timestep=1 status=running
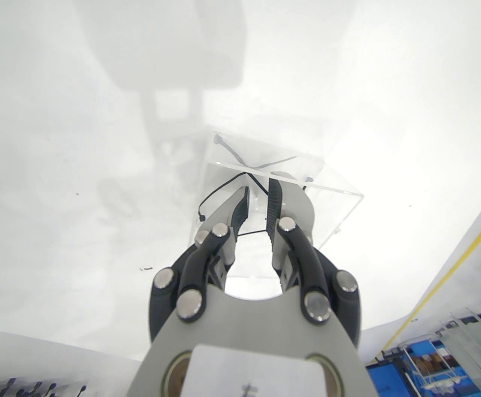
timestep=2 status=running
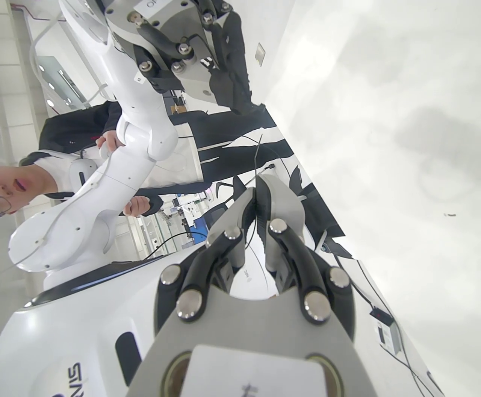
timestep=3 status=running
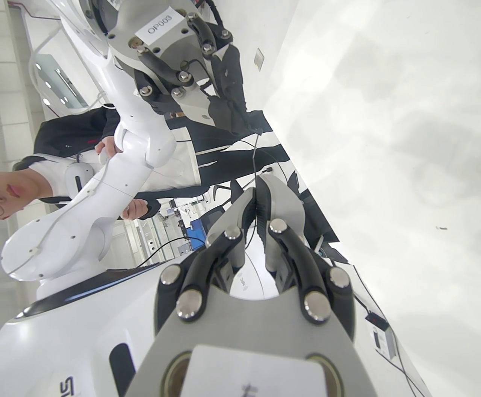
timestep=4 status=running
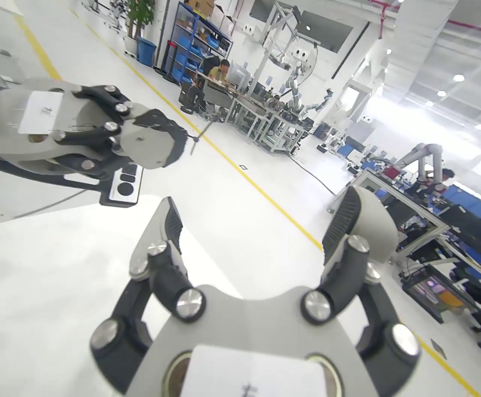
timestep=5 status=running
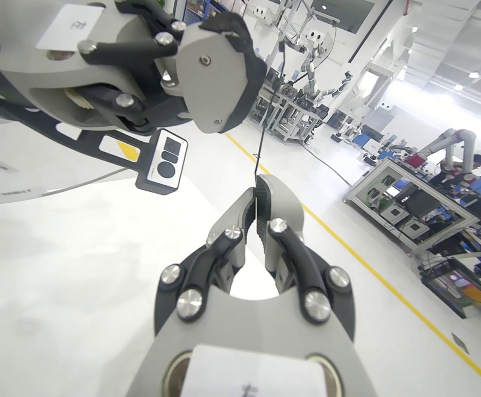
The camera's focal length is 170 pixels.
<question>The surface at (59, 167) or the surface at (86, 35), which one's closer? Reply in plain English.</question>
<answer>The closer one is the surface at (86, 35).</answer>
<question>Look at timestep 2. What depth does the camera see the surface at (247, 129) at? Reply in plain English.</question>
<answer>The depth is 94.6 cm.</answer>
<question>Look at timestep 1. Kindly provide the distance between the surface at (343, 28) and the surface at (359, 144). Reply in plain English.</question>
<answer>Best guess: 7.4 cm.</answer>
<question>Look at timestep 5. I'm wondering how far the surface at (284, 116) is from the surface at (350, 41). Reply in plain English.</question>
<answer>Just about 325.7 cm.</answer>
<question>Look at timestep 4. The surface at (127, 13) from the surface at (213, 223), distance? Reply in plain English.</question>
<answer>Looks like 578.7 cm.</answer>
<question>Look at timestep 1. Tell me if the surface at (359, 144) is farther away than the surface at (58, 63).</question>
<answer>Yes.</answer>
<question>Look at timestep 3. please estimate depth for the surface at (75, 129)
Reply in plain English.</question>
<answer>The surface at (75, 129) sits about 66.1 cm away.</answer>
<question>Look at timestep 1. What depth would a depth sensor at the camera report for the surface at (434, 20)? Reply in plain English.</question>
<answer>Maybe 9.2 cm.</answer>
